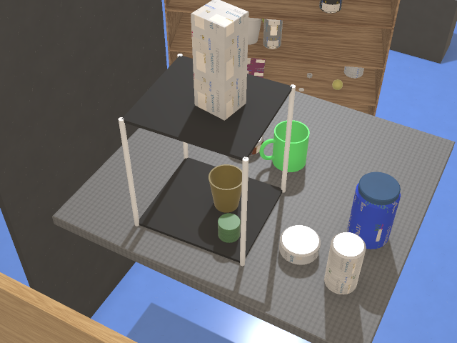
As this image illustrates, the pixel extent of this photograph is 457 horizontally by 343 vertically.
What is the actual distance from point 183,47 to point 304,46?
44.4 centimetres

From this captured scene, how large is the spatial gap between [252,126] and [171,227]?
0.338m

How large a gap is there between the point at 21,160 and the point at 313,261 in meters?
0.709

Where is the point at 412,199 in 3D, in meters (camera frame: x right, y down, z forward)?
(0.421, 0.065, 1.434)

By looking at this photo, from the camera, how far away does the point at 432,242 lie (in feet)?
7.452

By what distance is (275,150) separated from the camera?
1479 millimetres

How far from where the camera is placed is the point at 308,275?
1.282 metres

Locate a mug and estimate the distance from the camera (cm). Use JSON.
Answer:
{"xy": [295, 148], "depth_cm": 144.3}

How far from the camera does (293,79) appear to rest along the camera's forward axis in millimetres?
2417

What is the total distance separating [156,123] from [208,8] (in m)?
0.233

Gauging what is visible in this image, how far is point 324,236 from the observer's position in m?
1.355

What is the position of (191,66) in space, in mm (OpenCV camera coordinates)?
(-77, -215, 1287)

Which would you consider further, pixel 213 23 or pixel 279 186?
pixel 279 186

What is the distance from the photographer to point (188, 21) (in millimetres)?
2407

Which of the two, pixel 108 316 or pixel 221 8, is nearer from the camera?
pixel 221 8

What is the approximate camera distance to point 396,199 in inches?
48.77

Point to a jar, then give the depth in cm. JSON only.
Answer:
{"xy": [374, 209], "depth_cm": 123.8}

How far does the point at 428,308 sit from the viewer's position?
6.801ft

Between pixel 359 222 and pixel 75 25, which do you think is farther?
pixel 75 25
